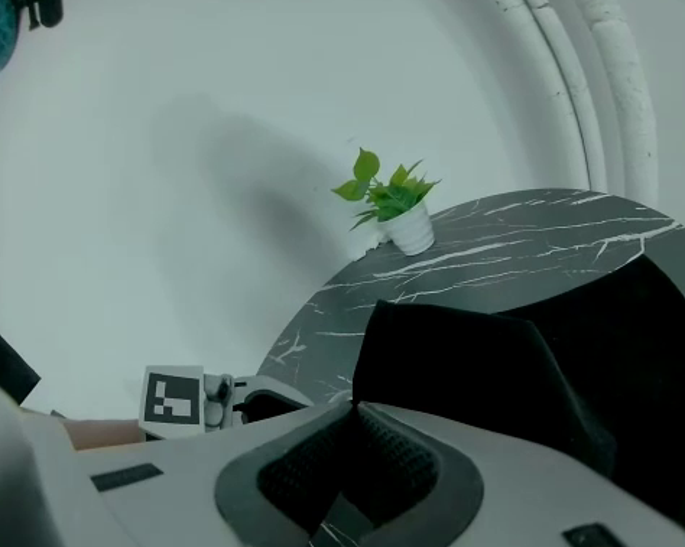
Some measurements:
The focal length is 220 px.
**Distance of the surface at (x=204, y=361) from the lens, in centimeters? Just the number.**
64.3

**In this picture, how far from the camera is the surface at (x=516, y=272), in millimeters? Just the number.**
245

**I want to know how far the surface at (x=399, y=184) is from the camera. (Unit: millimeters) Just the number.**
384

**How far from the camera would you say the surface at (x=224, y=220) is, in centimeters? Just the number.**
54.8

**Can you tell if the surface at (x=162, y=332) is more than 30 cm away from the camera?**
Yes

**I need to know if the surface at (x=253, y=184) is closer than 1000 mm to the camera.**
Yes

